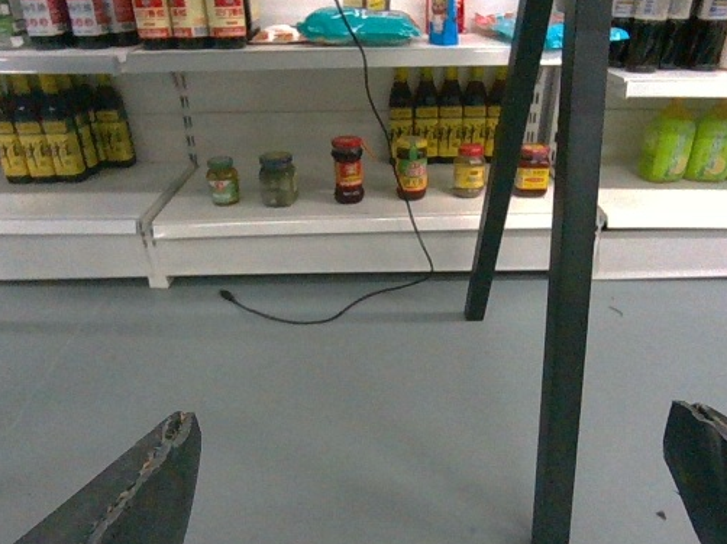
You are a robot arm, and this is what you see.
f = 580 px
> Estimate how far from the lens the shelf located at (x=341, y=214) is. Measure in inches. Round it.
49 in
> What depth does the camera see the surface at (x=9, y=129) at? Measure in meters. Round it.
1.38 m
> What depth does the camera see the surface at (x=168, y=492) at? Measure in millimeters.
85 mm
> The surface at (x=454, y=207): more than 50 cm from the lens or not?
yes
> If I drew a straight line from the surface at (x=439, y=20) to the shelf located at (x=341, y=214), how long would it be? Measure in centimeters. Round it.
43 cm
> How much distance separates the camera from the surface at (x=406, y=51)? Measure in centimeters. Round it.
112 cm
